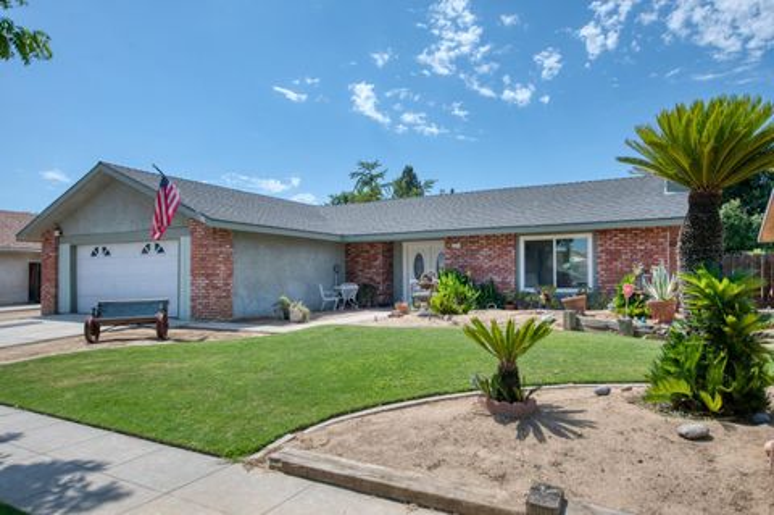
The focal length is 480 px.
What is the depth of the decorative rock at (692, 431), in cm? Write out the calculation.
Opposite edges: (676, 431), (710, 431)
True size: about 27.5 cm
Apparent size = 710 - 676 = 34 px
Depth = focal length * true size / apparent size = 480 * 27.5 / 34 = 388.2 cm
